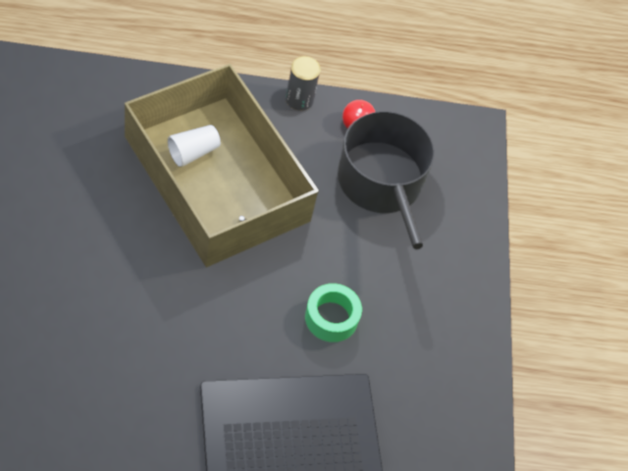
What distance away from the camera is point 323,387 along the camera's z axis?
245.0 centimetres

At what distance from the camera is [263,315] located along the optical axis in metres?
2.53

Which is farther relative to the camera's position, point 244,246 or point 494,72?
point 494,72

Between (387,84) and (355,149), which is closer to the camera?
(355,149)

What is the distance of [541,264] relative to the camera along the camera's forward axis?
3.50 meters

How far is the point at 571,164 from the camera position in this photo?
371.3cm

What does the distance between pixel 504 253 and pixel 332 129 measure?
0.49 meters

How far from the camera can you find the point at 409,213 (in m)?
2.56

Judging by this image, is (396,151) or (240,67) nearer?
(396,151)

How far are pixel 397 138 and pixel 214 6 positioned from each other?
1.29 meters

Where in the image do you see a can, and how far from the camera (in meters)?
(302, 83), 2.740 meters

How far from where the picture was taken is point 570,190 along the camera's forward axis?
365.9 centimetres

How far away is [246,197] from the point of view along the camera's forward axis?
267.6cm

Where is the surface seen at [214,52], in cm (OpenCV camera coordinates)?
(-30.6, -56.3, 375.8)

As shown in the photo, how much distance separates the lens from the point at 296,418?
2.41 metres

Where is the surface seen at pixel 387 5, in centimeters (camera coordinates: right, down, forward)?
(23.7, -74.5, 395.9)

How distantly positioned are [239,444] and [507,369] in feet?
1.93

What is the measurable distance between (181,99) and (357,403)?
0.80 metres
